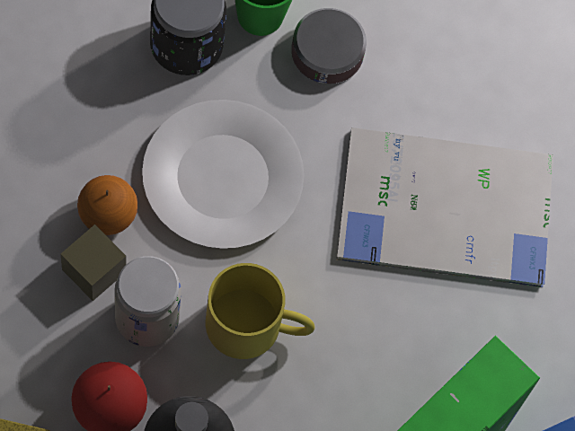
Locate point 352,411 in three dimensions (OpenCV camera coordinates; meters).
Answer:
(0.071, 0.213, 2.097)

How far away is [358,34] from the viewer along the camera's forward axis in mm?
2230

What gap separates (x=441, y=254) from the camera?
216.2cm

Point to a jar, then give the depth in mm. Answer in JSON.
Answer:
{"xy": [147, 301], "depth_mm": 2012}

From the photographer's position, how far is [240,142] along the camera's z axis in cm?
220.2

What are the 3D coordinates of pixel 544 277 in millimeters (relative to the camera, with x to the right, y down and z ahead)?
(288, 69, 2161)

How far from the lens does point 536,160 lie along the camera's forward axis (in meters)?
2.215

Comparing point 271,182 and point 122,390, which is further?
point 271,182

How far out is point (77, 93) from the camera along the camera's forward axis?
221.4cm

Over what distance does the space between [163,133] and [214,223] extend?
4.77 inches

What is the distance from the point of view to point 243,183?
2183mm

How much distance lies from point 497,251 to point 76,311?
0.473 m

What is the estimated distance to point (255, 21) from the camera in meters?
2.215

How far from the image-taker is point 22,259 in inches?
84.01

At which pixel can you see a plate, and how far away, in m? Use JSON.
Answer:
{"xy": [223, 173], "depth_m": 2.186}

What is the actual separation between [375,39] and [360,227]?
24.3cm

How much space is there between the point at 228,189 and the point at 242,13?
8.10 inches

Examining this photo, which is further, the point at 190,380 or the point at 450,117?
the point at 450,117
